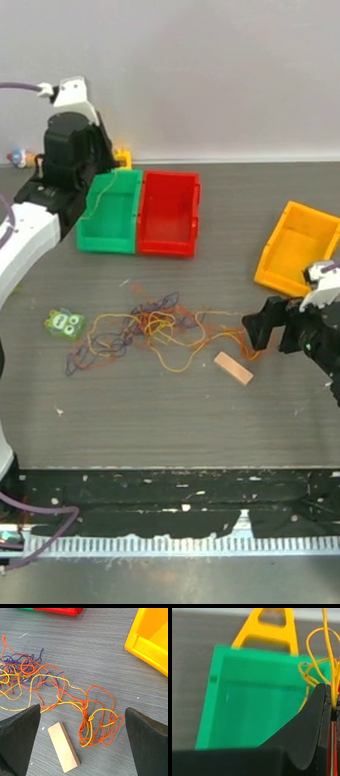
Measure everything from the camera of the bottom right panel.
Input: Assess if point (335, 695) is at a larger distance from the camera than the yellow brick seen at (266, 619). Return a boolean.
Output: False
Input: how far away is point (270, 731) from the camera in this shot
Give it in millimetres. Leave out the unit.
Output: 395
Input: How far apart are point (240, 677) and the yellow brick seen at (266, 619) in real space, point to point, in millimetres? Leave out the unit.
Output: 98
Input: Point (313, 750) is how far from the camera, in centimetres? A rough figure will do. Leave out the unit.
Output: 8
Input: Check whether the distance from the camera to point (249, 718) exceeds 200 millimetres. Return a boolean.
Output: True
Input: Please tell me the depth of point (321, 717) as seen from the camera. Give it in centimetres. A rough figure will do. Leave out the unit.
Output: 11
